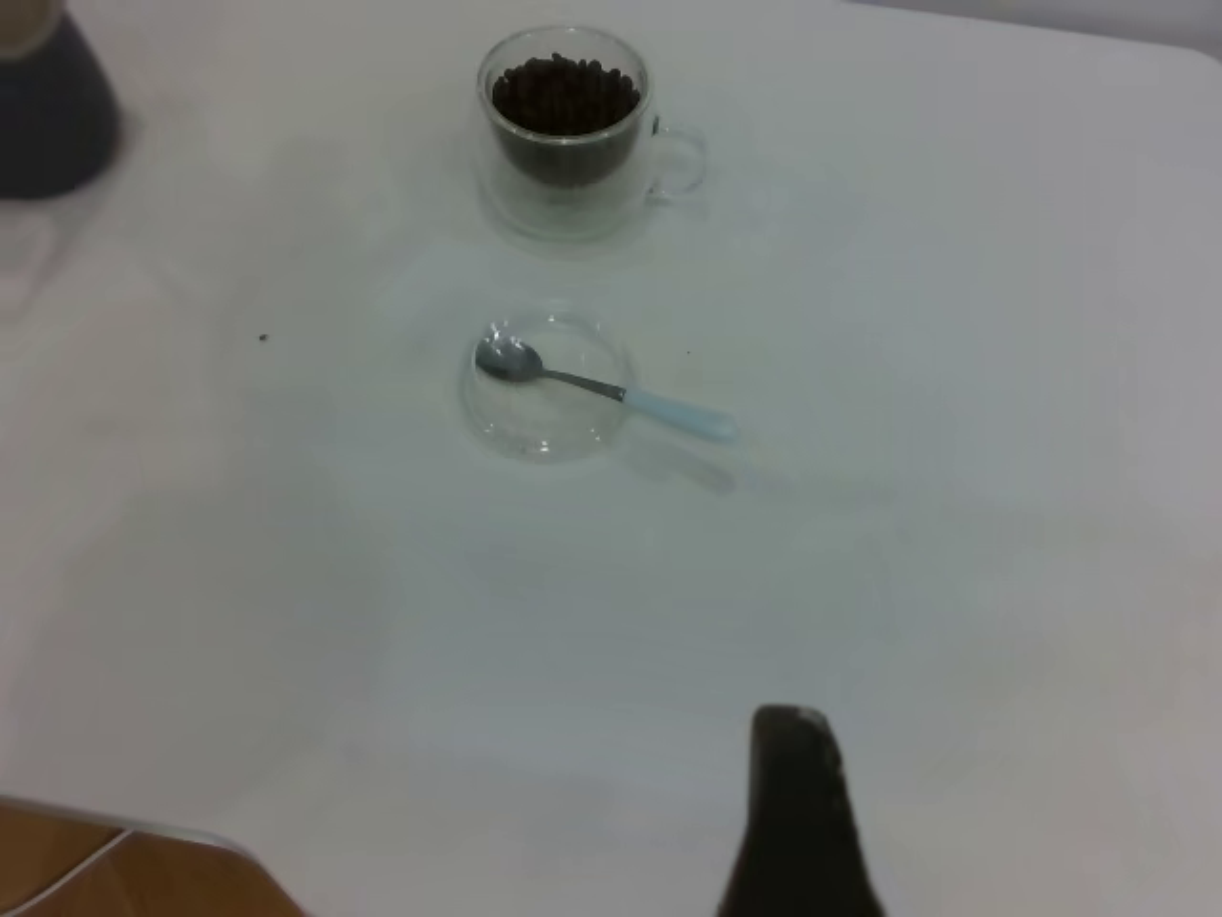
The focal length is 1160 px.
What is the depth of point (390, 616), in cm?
50.6
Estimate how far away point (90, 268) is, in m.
0.608
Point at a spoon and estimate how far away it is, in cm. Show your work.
Location: (506, 358)
Opposite edges: (476, 350), (733, 423)
Size in pixels = √((733 − 476)² + (423 − 350)²) = 267 px
True size ≈ 13.2 cm
Distance from the camera = focal length × true size ÷ size in pixels = 1160 × 13.2 ÷ 267 = 57.3 cm
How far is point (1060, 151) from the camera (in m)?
0.665
